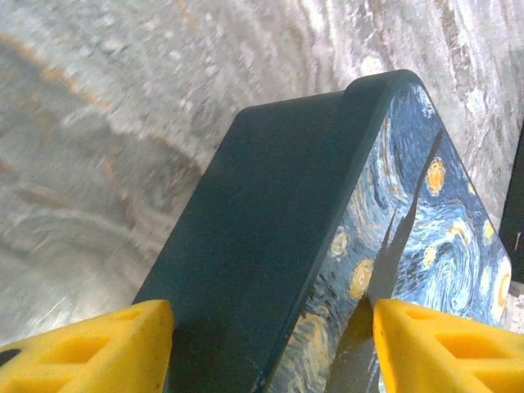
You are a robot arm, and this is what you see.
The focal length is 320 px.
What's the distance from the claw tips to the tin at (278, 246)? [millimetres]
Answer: approximately 25 mm
